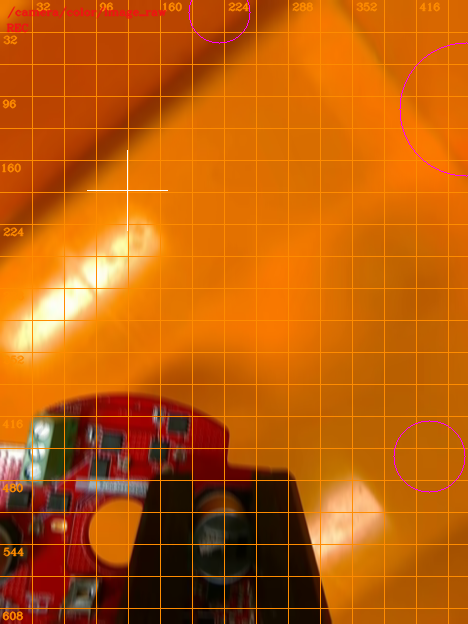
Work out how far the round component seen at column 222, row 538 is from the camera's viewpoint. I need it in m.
Somewhere near 0.089 metres.
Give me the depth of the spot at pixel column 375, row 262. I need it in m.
It's about 0.155 metres away.
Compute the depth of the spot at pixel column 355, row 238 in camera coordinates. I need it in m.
I'd estimate 0.154 metres.
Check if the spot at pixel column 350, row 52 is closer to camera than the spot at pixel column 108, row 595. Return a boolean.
False
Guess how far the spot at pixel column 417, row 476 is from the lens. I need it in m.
Roughly 0.164 metres.
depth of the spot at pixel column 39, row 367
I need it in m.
0.160 metres or so.
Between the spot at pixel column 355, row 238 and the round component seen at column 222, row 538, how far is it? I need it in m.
Best guess: 0.117 metres.
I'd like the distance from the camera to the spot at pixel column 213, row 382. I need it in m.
Approximately 0.160 metres.
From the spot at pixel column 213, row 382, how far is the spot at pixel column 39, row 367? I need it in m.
0.074 metres
